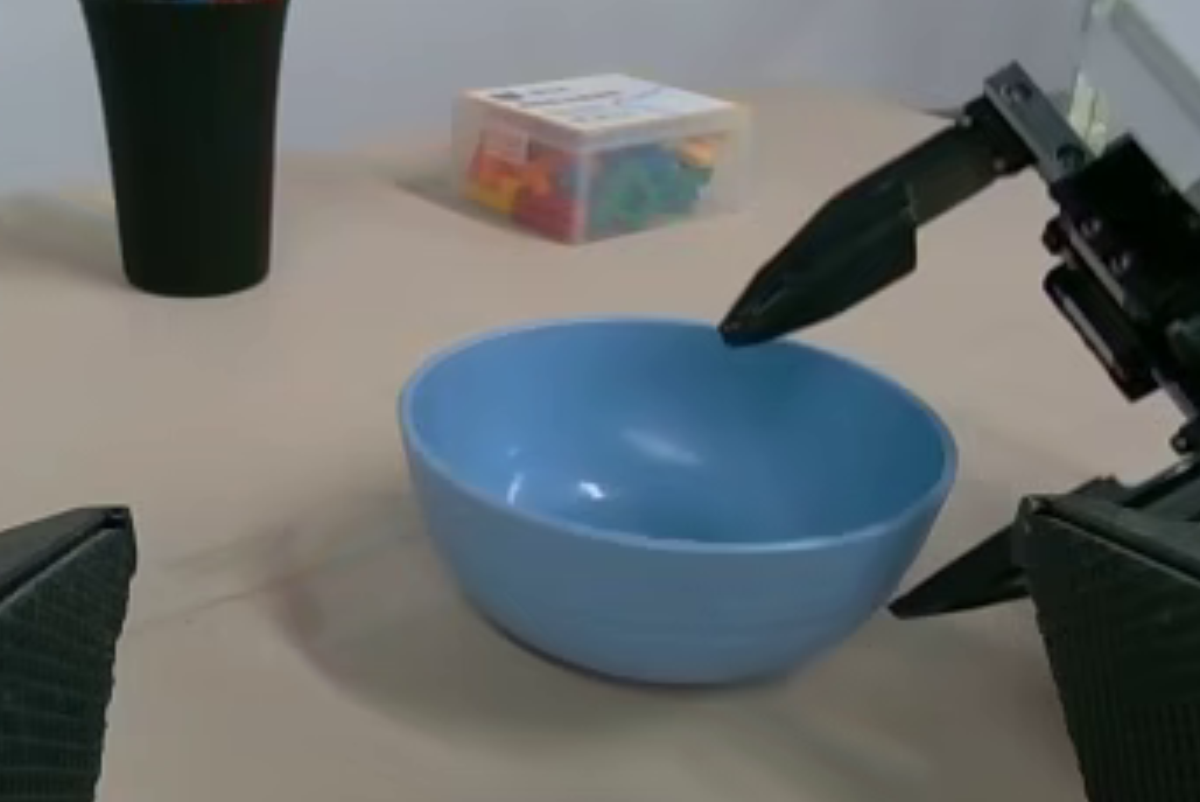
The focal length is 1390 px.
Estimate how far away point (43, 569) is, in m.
0.084
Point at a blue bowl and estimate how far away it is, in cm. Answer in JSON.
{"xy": [673, 506], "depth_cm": 39.2}
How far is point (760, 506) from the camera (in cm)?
37.8
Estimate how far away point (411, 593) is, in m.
0.371
